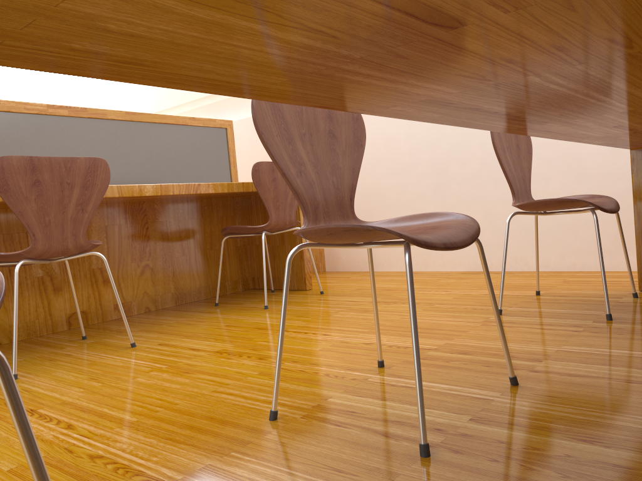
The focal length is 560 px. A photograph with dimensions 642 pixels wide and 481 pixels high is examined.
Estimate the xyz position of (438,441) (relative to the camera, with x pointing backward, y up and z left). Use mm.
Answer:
(-991, -358, -209)

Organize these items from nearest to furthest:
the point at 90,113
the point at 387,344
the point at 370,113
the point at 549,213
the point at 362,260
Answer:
1. the point at 370,113
2. the point at 387,344
3. the point at 549,213
4. the point at 90,113
5. the point at 362,260

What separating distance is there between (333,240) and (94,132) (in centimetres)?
202

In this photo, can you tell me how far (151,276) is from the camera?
2.84 metres

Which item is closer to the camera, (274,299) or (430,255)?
(274,299)

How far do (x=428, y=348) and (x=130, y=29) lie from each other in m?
1.41

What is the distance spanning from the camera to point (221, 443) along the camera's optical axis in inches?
42.0

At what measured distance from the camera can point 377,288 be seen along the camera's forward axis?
9.56 feet

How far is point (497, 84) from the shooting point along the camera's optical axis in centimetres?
66

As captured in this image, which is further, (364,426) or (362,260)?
(362,260)

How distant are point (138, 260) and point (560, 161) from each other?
7.28 ft

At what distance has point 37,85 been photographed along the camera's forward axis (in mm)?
6770

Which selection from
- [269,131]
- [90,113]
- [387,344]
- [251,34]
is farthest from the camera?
[90,113]

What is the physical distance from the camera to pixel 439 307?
2.24m

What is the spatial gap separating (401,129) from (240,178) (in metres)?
1.52

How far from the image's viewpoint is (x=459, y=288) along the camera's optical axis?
267 cm

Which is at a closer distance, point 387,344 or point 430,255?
point 387,344

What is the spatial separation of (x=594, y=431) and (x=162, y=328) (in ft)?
5.81

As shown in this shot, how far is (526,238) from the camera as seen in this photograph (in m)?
3.03

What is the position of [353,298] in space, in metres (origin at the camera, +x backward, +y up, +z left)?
(-2.66, -0.28, -0.16)

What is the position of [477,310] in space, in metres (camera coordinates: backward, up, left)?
(-2.10, -0.27, -0.59)

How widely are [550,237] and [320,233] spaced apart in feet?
7.37

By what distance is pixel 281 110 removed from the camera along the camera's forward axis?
1208 millimetres
